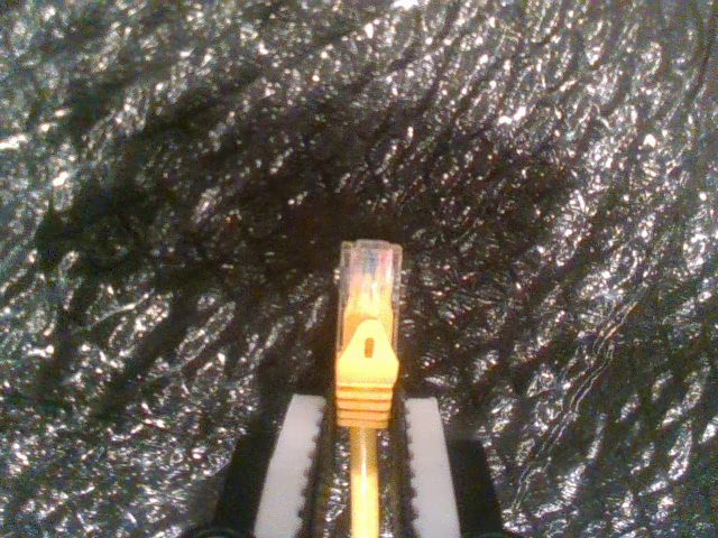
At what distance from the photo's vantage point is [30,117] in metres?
0.114

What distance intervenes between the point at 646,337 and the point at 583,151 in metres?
0.048

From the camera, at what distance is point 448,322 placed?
0.144 meters

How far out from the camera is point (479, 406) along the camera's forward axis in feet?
0.506

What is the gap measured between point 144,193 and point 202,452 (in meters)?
0.059

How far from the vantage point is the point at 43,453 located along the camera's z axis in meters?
0.141

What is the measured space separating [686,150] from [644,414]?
0.063 m

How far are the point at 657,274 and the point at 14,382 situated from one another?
133 millimetres

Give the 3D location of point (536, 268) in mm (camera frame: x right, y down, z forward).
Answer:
(35, 0, 143)

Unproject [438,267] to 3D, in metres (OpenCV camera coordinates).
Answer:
(0.014, 0.000, 0.139)

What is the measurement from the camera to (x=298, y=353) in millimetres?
143

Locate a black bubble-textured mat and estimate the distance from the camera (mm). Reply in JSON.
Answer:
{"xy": [135, 169], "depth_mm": 120}

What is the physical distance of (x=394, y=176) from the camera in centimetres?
13.0

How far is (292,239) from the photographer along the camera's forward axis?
13.1cm

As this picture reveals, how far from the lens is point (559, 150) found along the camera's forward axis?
13.4 cm

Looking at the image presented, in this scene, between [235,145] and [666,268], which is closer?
[235,145]

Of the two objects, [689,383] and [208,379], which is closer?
[208,379]
